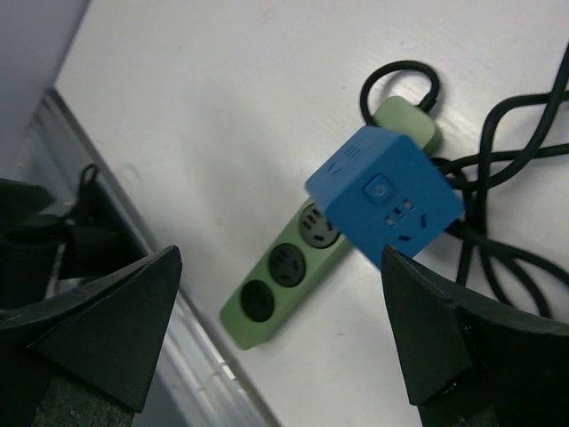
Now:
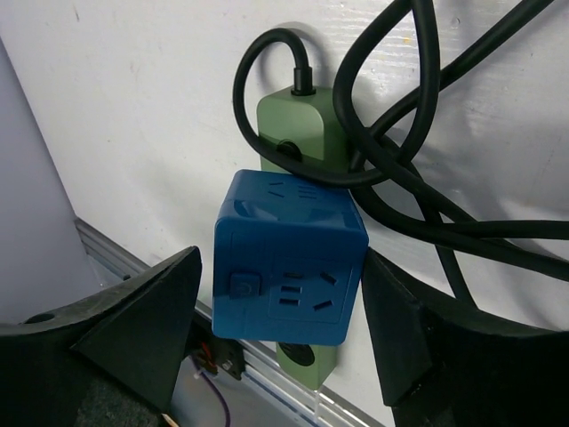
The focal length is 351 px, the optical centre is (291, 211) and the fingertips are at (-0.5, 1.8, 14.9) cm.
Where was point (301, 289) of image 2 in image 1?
[403, 218]
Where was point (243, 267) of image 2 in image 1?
[387, 175]
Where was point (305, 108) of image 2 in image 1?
[424, 119]
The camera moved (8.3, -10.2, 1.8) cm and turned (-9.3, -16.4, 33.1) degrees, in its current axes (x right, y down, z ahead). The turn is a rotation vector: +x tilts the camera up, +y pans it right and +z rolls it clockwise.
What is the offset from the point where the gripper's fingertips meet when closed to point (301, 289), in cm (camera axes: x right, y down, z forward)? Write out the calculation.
Match in image 1: (403, 218)
Lens distortion: small
With the camera's turn undone = (403, 218) rotated by (9.3, 16.4, -33.1) degrees = (492, 55)
Shift in y = 55 - 289 = -234 px
Pixels from centre = 55 - 211 = -156 px
Depth = (focal length * move down - pixels from centre * move ahead) / shift = (351 * (-10.2) - (-156) * 1.8) / (-234) = (-3580.2 - (-280.8)) / (-234) = -3299.4 / (-234) = 14.1 cm
Right of the camera = (x - centre x) * depth / focal length = (301 - 291) * 14.1 / 351 = 0.4 cm
Down from the camera = (y - centre y) * depth / focal length = (289 - 211) * 14.1 / 351 = 3.1 cm
Offset = (right, down, depth) - fingertips = (0.4, 3.1, 14.1) - (-0.5, 1.8, 14.9) = (0.9, 1.3, -0.8) cm
Would the fingertips close on that exact spot? yes
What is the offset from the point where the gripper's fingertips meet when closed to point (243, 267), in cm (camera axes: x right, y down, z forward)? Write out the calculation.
Match in image 1: (387, 175)
Lens distortion: small
With the camera's turn undone = (387, 175) rotated by (9.3, 16.4, -33.1) degrees = (448, 24)
Shift in y = 24 - 267 = -243 px
Pixels from centre = 24 - 211 = -187 px
Depth = (focal length * move down - pixels from centre * move ahead) / shift = (351 * (-10.2) - (-187) * 1.8) / (-243) = (-3580.2 - (-336.6)) / (-243) = -3243.6 / (-243) = 13.3 cm
Right of the camera = (x - centre x) * depth / focal length = (243 - 291) * 13.3 / 351 = -1.8 cm
Down from the camera = (y - centre y) * depth / focal length = (267 - 211) * 13.3 / 351 = 2.1 cm
Offset = (right, down, depth) - fingertips = (-1.8, 2.1, 13.3) - (-0.5, 1.8, 14.9) = (-1.3, 0.3, -1.6) cm
Would the fingertips close on that exact spot? maybe
